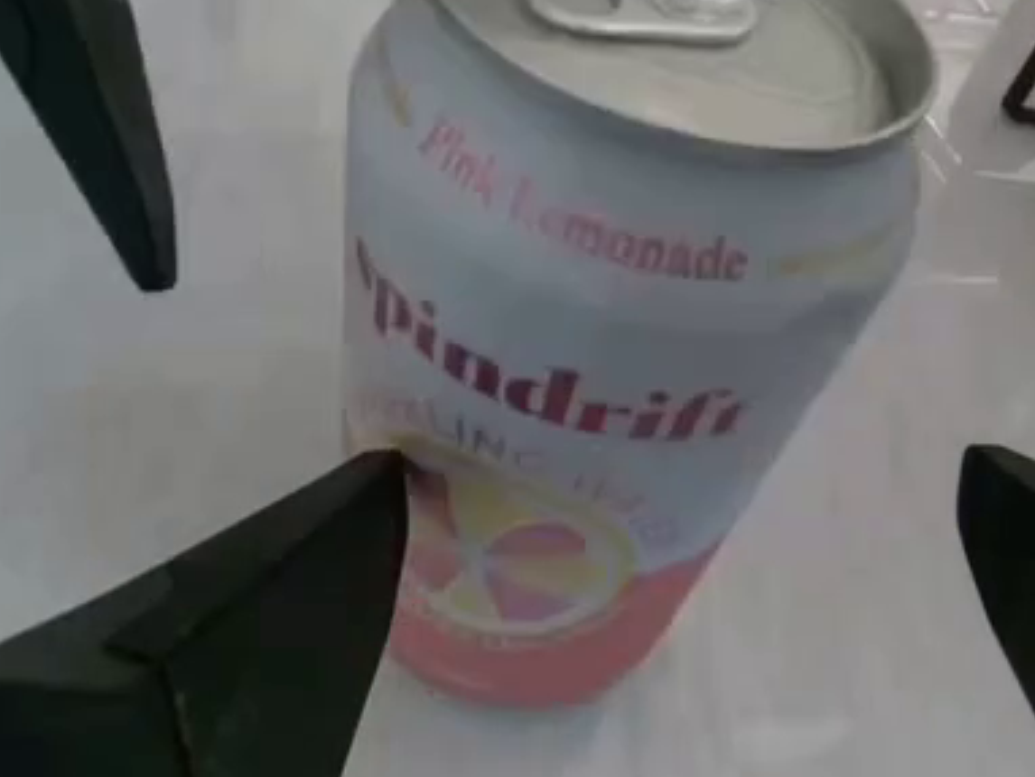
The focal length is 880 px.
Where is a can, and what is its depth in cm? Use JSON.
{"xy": [640, 93], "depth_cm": 7.8}
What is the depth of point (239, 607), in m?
0.067
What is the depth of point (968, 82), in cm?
36.6
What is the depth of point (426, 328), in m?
0.092
